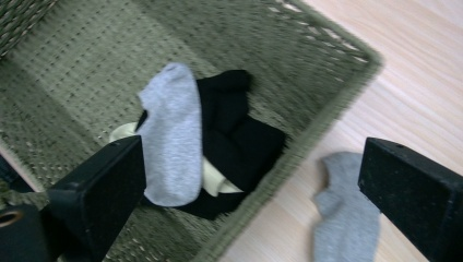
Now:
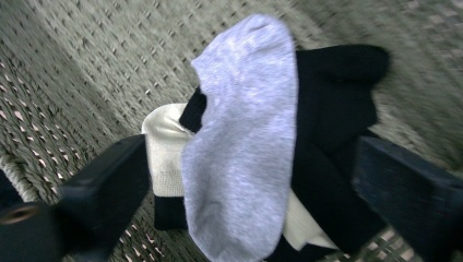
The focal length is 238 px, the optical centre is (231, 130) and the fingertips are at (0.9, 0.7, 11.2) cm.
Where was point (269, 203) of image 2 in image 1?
[191, 168]
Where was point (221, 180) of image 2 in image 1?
[159, 157]
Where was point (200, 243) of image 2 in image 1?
[147, 194]
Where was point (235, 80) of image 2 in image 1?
[161, 98]
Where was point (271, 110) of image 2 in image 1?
[184, 112]
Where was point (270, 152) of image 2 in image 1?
[187, 136]
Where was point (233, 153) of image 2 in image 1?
[165, 140]
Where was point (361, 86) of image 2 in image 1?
[240, 93]
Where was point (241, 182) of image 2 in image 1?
[173, 157]
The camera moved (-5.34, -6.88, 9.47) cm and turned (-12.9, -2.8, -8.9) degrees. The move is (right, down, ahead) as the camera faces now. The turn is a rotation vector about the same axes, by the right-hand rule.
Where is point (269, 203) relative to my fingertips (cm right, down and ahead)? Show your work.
Same point in image 1: (191, 168)
Lens distortion: small
Without the rotation = (191, 168) rotated by (12.9, 2.8, 8.9) degrees = (202, 109)
Parallax in y = 109 - 203 = -94 px
Pixels from centre = 109 - 130 = -21 px
Depth = (focal length * move down - pixels from centre * move ahead) / parallax = (238 * (-6.88) - (-21) * 9.47) / (-94) = (-1637.44 - (-198.87)) / (-94) = -1438.57 / (-94) = 15.3 cm
Right of the camera = (x - centre x) * depth / focal length = (269 - 231) * 15.3 / 238 = 2.4 cm
Down from the camera = (y - centre y) * depth / focal length = (203 - 130) * 15.3 / 238 = 4.7 cm
Offset = (right, down, depth) - fingertips = (2.4, 4.7, 15.3) - (0.9, 0.7, 11.2) = (1.5, 4.0, 4.1) cm
Would the fingertips close on that exact spot? no
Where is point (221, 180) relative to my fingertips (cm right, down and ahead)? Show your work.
Same point in image 1: (159, 157)
Lens distortion: small
Without the rotation = (159, 157) rotated by (12.9, 2.8, 8.9) degrees = (172, 93)
Parallax in y = 93 - 180 = -87 px
Pixels from centre = 93 - 130 = -37 px
Depth = (focal length * move down - pixels from centre * move ahead) / parallax = (238 * (-6.88) - (-37) * 9.47) / (-87) = (-1637.44 - (-350.39)) / (-87) = -1287.05 / (-87) = 14.8 cm
Right of the camera = (x - centre x) * depth / focal length = (221 - 231) * 14.8 / 238 = -0.6 cm
Down from the camera = (y - centre y) * depth / focal length = (180 - 130) * 14.8 / 238 = 3.1 cm
Offset = (right, down, depth) - fingertips = (-0.6, 3.1, 14.8) - (0.9, 0.7, 11.2) = (-1.5, 2.4, 3.6) cm
Would the fingertips close on that exact spot? no
